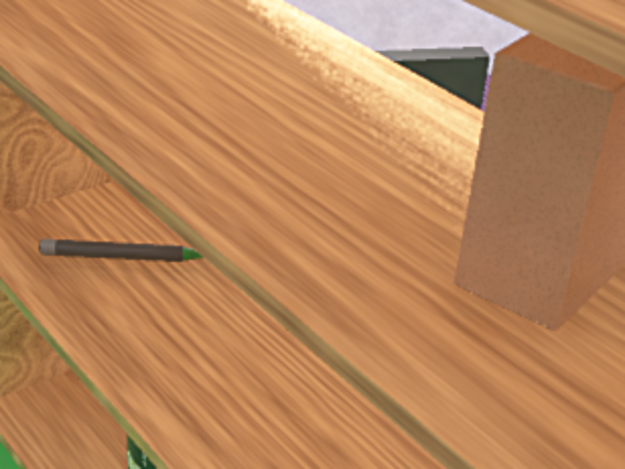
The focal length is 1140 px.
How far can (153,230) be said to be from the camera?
67.3 cm

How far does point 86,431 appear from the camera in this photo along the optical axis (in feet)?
2.369

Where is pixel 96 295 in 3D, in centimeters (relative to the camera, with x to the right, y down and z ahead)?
(-11.8, 3.3, 61.5)

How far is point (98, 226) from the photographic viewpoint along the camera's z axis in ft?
2.205

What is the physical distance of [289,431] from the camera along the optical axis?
0.537 metres

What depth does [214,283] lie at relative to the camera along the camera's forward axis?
0.633 metres

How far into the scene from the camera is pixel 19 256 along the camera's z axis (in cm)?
64.0

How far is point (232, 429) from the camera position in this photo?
535 mm

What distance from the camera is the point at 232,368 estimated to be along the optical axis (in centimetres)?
57.2

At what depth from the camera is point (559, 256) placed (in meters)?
0.374
